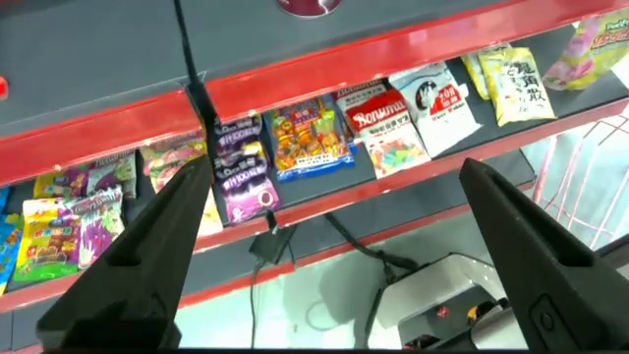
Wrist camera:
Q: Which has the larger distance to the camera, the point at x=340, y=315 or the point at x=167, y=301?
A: the point at x=340, y=315
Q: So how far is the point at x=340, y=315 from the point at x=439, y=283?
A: approximately 33.7 cm
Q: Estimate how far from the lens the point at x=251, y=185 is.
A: approximately 66.0 cm
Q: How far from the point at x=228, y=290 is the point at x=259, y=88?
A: approximately 87.3 cm
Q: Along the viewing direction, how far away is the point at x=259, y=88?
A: approximately 28.6 cm
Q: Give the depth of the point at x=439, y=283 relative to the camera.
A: approximately 96.1 cm
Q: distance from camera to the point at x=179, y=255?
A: approximately 9.7 cm
